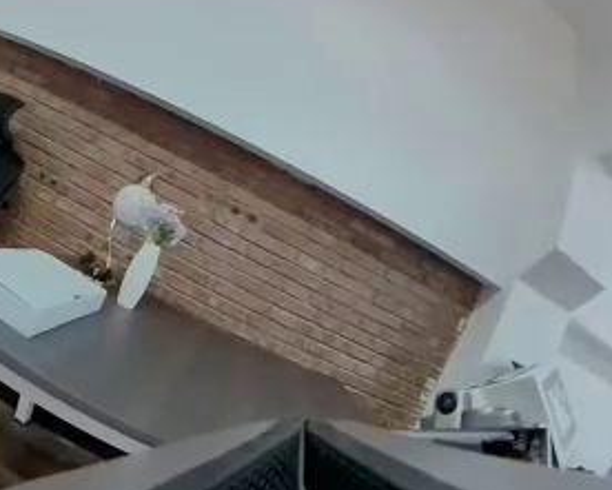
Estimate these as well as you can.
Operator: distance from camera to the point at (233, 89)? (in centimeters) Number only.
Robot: 117.5
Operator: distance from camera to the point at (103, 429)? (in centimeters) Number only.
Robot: 44.1
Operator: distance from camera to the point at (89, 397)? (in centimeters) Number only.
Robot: 44.8
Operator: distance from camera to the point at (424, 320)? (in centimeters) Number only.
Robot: 142.7
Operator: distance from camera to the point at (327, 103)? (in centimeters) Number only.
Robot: 123.2
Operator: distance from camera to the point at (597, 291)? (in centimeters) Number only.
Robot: 122.8
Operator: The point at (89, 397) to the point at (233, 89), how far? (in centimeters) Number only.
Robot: 110.2
